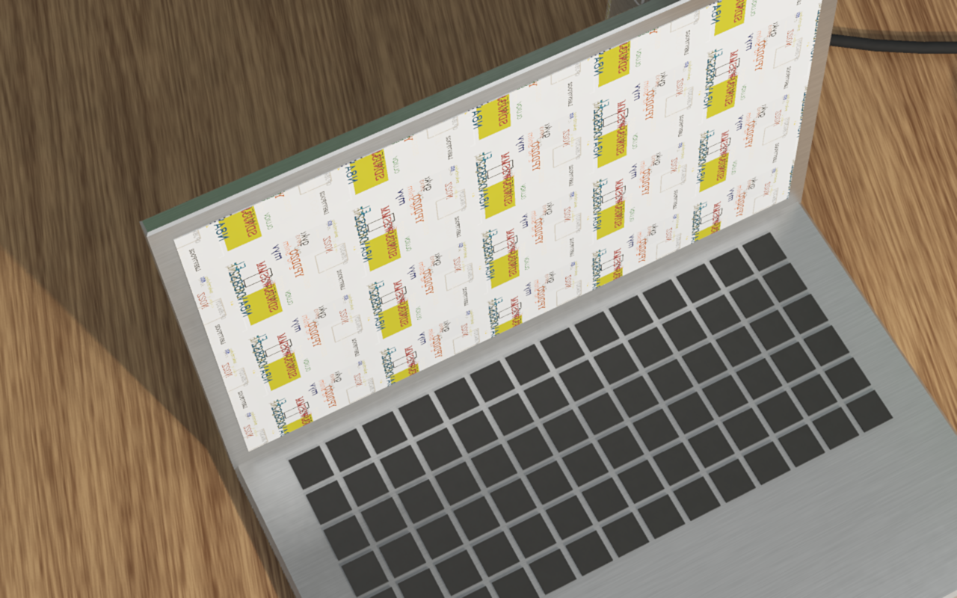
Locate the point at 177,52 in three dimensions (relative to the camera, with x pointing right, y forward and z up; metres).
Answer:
(-0.159, 0.910, 0.130)

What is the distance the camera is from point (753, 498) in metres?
0.80

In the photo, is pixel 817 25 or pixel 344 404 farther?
pixel 344 404

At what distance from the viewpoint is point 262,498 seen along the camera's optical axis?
793 millimetres

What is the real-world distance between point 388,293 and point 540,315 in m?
0.11

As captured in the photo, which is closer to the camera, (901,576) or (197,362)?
(197,362)

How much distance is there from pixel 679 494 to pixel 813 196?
0.18m

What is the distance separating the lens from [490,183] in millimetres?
721

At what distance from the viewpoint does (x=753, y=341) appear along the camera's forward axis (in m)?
0.83

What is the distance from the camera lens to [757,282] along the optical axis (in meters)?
0.84

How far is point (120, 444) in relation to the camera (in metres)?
0.82

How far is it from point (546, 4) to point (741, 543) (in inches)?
12.42

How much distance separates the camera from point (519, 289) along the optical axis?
2.620 ft

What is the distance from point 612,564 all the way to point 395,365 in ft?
0.44

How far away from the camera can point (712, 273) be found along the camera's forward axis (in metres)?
0.85

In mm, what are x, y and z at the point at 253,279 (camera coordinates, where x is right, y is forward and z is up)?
(-90, 692, 8)

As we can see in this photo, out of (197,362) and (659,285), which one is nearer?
(197,362)

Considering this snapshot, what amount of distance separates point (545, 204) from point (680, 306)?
0.12m

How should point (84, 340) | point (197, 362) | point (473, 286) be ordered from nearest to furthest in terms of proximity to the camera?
point (197, 362)
point (473, 286)
point (84, 340)

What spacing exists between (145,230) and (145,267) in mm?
218

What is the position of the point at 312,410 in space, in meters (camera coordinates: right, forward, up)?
(-0.077, 0.793, -0.051)

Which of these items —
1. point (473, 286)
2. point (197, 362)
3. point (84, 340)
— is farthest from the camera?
point (84, 340)

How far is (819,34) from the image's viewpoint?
29.72 inches
